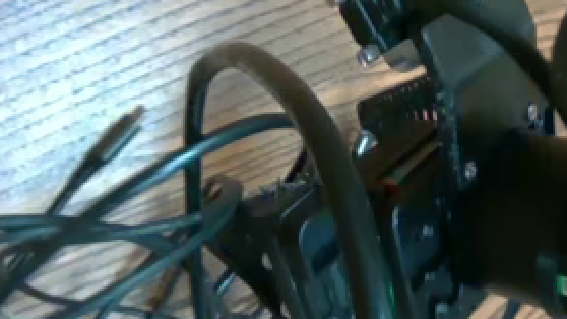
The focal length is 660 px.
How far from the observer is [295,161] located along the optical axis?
1.188ft

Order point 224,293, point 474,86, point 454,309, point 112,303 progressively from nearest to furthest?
point 474,86
point 454,309
point 112,303
point 224,293

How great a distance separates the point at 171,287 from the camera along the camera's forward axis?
329 millimetres

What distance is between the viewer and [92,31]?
0.33 metres

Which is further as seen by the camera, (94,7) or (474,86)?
(94,7)

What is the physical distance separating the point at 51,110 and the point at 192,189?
0.230 ft

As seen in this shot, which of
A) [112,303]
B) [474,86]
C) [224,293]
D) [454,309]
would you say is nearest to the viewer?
[474,86]

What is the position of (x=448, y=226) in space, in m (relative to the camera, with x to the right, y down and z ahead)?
(0.052, 0.021, 0.205)

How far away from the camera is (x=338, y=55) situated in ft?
1.25

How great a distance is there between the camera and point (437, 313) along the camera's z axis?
0.682ft

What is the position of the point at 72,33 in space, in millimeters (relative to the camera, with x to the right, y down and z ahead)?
(-94, -56, 328)

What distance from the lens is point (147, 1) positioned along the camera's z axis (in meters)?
0.34

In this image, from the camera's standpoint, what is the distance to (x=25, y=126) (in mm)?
316

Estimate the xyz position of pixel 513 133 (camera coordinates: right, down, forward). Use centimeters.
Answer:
(7.5, -0.9, 20.8)

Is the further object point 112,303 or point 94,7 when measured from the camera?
point 94,7

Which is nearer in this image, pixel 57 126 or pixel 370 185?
pixel 370 185

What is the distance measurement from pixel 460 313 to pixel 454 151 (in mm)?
62

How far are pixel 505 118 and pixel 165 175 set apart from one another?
0.17 meters

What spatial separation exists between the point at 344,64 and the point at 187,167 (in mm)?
110

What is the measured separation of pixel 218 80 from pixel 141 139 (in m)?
0.05

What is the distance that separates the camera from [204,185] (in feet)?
1.12

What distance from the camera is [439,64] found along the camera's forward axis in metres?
0.18

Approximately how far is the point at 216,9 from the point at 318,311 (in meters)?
0.20
